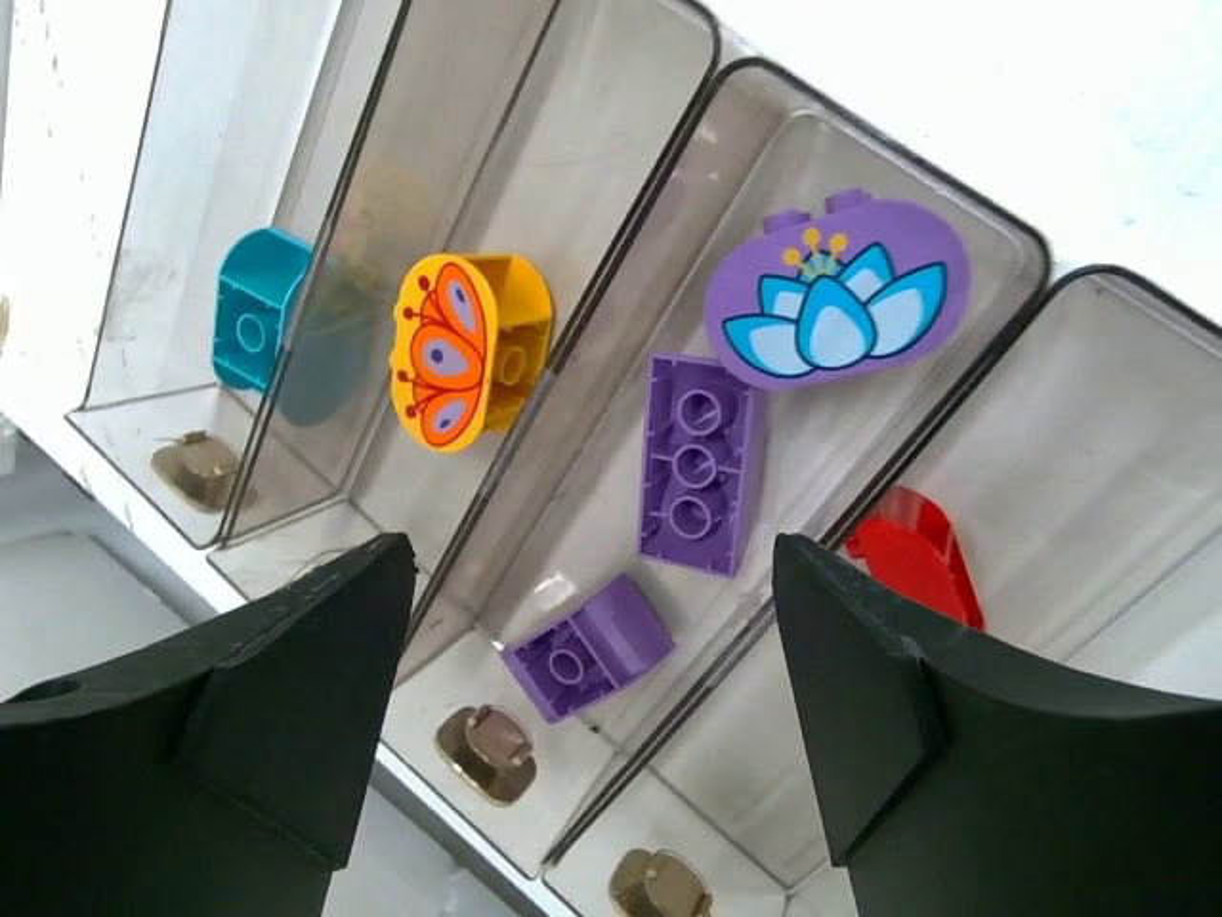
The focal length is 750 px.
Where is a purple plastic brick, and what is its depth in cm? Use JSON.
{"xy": [613, 640], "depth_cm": 24.6}
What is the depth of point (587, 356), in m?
0.235
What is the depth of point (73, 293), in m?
0.363
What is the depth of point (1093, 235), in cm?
18.2
